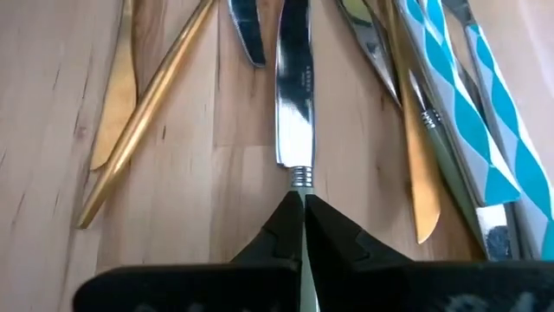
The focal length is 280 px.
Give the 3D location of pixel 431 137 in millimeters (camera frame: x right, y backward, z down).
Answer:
(65, -122, -8)

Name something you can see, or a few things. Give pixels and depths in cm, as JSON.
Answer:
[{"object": "shiny silver knife", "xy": [292, 87], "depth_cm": 12.9}, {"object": "tabletop", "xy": [52, 104], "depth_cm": 12.7}]

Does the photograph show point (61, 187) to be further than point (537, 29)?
No

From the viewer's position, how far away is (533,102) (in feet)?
0.47

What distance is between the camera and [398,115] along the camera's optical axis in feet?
0.45

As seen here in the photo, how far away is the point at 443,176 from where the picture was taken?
12.1 centimetres

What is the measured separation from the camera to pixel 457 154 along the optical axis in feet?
0.37

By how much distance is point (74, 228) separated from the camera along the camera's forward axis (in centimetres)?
11.1

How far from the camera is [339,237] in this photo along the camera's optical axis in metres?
0.07

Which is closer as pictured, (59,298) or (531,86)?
(59,298)

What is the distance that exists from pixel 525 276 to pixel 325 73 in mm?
120

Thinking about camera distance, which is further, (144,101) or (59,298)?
(144,101)

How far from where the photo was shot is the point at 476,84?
5.39 inches

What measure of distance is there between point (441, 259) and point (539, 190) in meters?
0.05

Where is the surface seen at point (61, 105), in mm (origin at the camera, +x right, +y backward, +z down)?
(-101, -127, -23)

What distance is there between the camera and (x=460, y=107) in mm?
115

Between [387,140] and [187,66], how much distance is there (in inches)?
4.08

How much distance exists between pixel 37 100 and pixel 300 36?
0.413ft
